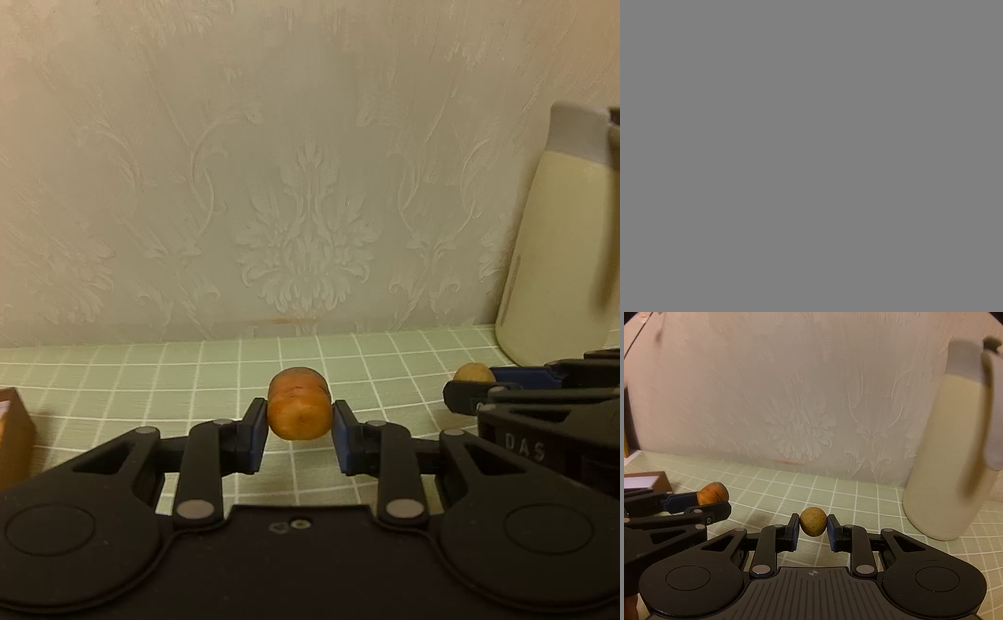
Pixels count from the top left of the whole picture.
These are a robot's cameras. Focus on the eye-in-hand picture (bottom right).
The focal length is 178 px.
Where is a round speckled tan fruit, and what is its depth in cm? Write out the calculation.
Position in the image: (813, 521)
Edge pixels: (813, 507), (813, 537)
Apparent size = 537 - 507 = 30 px
Actual size ≈ 2.4 cm
Distance = focal length * actual size / apparent size = 178 * 2.4 / 30 = 14.2 cm
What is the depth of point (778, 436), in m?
0.343
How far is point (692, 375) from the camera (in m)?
0.297
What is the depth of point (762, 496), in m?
0.289
